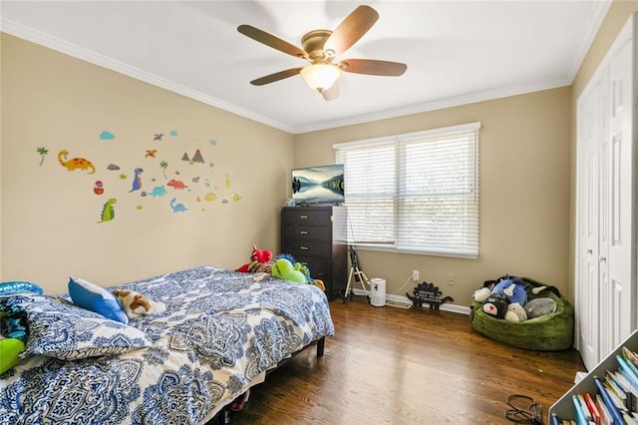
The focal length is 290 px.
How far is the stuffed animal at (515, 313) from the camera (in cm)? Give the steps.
Edge pixels: (504, 316), (527, 316)
Physical size ≈ 22.2 cm
Size in pixels = 527 − 504 = 23 px
Depth = focal length × physical size ÷ size in pixels = 290 × 22.2 ÷ 23 = 279.9 cm
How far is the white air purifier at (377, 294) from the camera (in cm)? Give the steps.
Edge pixels: (377, 278), (377, 306)
Physical size ≈ 38.2 cm
Size in pixels = 306 − 278 = 28 px
Depth = focal length × physical size ÷ size in pixels = 290 × 38.2 ÷ 28 = 395.6 cm
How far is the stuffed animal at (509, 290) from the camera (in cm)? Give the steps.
Edge pixels: (491, 292), (527, 292)
Physical size ≈ 36.3 cm
Size in pixels = 527 − 491 = 36 px
Depth = focal length × physical size ÷ size in pixels = 290 × 36.3 ÷ 36 = 292.4 cm
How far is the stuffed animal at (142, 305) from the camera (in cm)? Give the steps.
Edge pixels: (112, 292), (165, 311)
Physical size ≈ 35.0 cm
Size in pixels = √((165 − 112)² + (311 − 292)²) = 56 px
Depth = focal length × physical size ÷ size in pixels = 290 × 35.0 ÷ 56 = 181.2 cm
